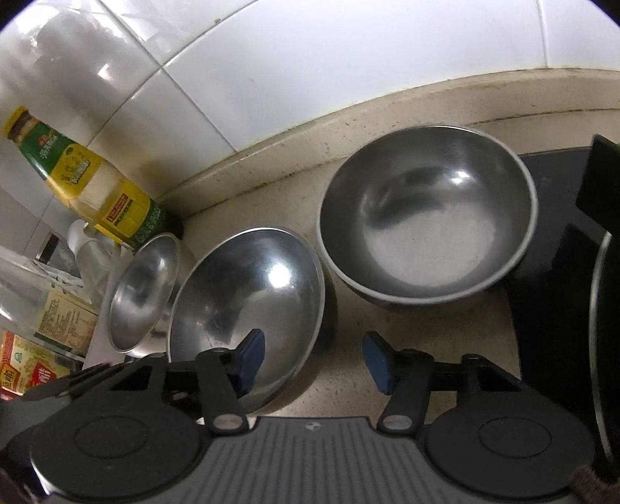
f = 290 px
For pixel 128,253 versus pixel 386,233, the deeper object is pixel 128,253.
From the camera, pixel 241,154 is more distant than pixel 373,324 by 0.099 meters.
The estimated depth of pixel 326,250 from the camera is 0.133 meters.
Pixel 241,154 and pixel 326,250 sit about 0.184 meters from each other.
Pixel 119,330 is at a depth of 0.228 meters.
From the lens, pixel 102,80 is about 0.178 meters away.
